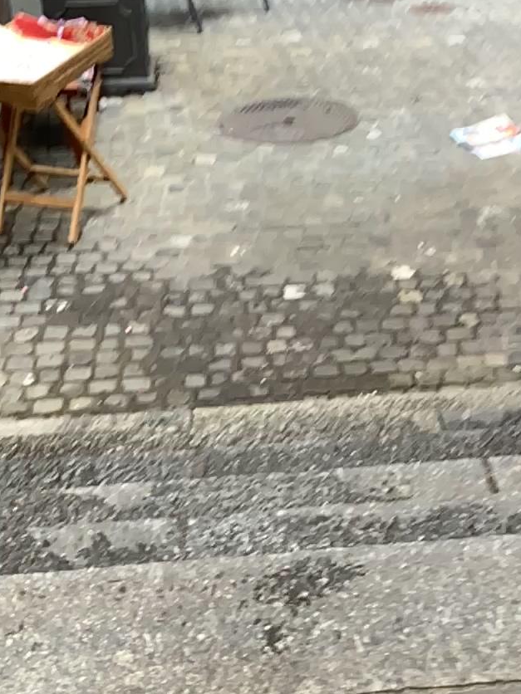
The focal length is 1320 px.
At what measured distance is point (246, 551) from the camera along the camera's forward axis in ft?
8.62

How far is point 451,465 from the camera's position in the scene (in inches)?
129

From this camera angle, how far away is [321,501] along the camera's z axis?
297 centimetres

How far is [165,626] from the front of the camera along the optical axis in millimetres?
2361

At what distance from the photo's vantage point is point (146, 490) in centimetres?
333
